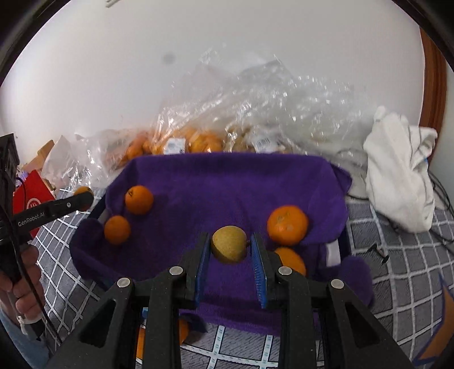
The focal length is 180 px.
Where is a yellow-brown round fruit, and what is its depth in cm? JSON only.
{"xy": [229, 247], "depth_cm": 10.3}
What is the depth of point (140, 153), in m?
0.369
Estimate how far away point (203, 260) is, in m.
0.087
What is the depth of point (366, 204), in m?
0.183
